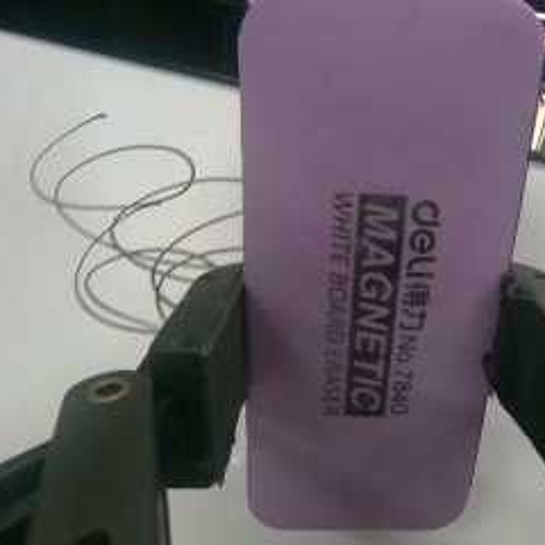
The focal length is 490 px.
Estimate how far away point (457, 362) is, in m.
0.093
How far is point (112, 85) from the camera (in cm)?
19.7
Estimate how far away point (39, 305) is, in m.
0.189
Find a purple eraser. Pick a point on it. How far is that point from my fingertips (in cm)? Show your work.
Where the fingertips would meet: at (364, 310), depth ≈ 11.2 cm
Purple eraser: at (389, 85), depth ≈ 8.0 cm
Forward = object depth − fingertip depth = 8.0 − 11.2 = -3.2 cm
Right of the fingertips ≈ 0.1 cm
Down from the fingertips ≈ -3.9 cm
Distance = √(forward² + right² + down²) = √((-3.2)² + 0.1² + (-3.9)²) = 5.0 cm
